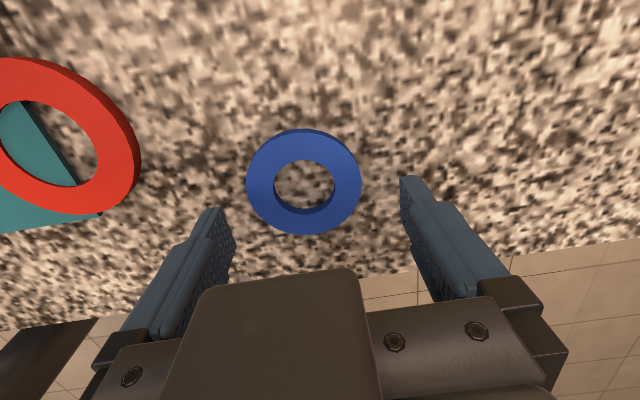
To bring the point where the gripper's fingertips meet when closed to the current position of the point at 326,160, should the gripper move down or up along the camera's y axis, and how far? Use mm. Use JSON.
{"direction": "up", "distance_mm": 31}

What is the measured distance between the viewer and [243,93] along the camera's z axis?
0.161 meters

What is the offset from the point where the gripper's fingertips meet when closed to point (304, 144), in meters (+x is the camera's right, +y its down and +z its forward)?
(-0.005, -0.040, 0.011)

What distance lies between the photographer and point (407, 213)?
14.3cm

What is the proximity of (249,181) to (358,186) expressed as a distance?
2.72 inches

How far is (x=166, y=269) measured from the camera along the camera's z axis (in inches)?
4.51

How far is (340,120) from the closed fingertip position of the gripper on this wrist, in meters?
0.058

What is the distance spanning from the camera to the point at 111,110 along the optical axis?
0.157 m

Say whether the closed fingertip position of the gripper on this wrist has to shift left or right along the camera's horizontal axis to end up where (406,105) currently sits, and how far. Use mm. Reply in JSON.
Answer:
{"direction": "right", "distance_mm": 54}

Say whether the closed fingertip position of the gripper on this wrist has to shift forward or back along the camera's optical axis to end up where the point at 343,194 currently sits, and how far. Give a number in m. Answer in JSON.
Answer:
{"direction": "forward", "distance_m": 0.029}

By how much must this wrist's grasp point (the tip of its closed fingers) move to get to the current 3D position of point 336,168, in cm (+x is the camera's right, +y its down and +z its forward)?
(1.4, -2.7, 1.9)

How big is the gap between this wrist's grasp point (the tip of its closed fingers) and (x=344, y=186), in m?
0.036

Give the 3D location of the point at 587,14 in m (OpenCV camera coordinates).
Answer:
(0.137, -0.095, 0.147)

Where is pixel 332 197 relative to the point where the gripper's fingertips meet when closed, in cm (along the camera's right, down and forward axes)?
(1.2, -0.9, 3.1)

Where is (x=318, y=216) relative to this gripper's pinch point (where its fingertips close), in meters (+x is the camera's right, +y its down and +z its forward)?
(0.003, 0.004, 0.037)

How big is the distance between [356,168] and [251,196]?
6.9cm

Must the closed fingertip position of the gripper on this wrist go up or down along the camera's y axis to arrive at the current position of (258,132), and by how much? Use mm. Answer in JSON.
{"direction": "up", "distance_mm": 48}

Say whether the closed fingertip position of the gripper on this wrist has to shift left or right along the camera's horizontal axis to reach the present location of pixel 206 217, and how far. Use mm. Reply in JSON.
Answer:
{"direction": "left", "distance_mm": 53}

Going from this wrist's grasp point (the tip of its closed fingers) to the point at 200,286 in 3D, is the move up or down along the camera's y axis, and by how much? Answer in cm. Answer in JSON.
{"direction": "down", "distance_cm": 2.8}

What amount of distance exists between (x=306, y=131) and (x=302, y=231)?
2.79 inches
